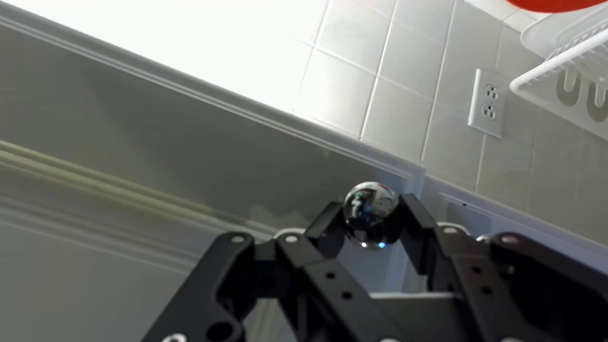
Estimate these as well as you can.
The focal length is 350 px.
Report the depth value at the round silver knob at pixel 370,204. Give it in meters. Answer: approx. 0.161 m
Estimate how far from the lens the spot at pixel 142,20 is. Give it in meters. Answer: approx. 0.467 m
Measure the straight-line distance from the round silver knob at pixel 370,204 to the spot at pixel 45,206. Give it in meters. Answer: approx. 0.137 m
What is the Euclidean distance between the spot at pixel 502,185 and the spot at pixel 302,48, in meters? Answer: approx. 0.401 m
Determine the additional camera distance of the spot at pixel 478,224 over the spot at pixel 45,206. Give it in meters. Answer: approx. 0.062 m
Give me the range from the camera to the spot at pixel 302,48. Give it in meters. Answer: approx. 0.525 m
Is the spot at pixel 436,182 less than 0.42 m away from where the picture was taken? Answer: yep
